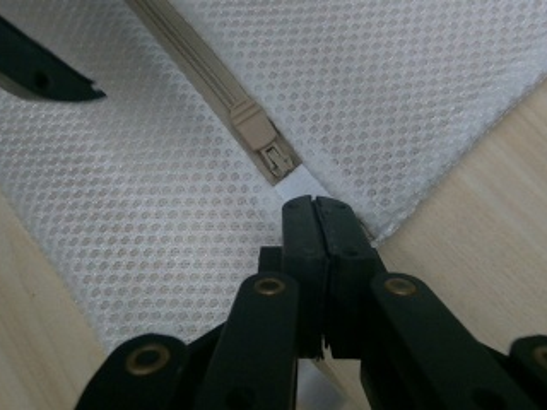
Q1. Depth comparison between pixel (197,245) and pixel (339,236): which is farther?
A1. pixel (197,245)

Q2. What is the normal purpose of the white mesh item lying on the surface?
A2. It is normally used to hold and protect garments in a washing machine.

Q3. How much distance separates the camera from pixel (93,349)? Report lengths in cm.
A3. roughly 11.8 cm

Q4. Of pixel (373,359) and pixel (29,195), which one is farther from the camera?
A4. pixel (29,195)

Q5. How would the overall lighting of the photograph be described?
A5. Rather dim and muted

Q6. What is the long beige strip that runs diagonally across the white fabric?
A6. A zipper

